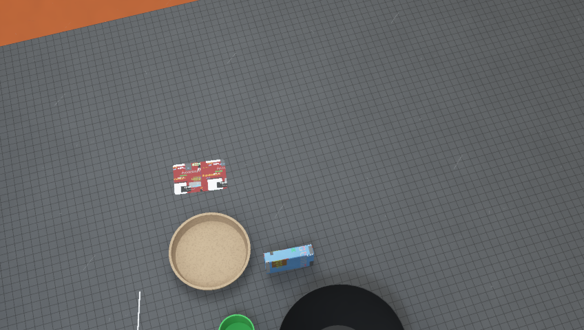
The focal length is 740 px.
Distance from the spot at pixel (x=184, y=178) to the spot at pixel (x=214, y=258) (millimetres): 150 mm
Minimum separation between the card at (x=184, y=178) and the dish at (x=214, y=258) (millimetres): 50 mm
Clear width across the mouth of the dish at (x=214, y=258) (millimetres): 119 mm
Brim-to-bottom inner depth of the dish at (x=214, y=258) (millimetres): 17 mm
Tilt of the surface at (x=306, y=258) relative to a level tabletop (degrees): 89°
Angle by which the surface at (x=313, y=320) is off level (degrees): 52°
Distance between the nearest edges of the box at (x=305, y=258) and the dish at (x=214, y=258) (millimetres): 23 mm
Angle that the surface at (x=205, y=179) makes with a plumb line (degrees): 90°
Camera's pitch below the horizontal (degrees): 64°
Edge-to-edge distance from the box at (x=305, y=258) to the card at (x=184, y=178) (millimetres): 145 mm
